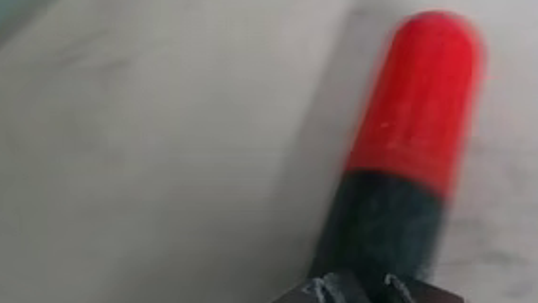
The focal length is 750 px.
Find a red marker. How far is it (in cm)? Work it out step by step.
Position in the image: (413, 122)
Edge pixels: (355, 136), (458, 171)
Apparent span = √((458 - 355)² + (171 - 136)²) = 109 px
Actual span ≈ 1.6 cm
Depth = focal length · actual span / apparent span = 750 · 1.6 / 109 = 11.0 cm
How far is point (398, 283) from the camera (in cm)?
9.0
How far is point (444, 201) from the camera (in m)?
0.102
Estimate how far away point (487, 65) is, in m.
0.125
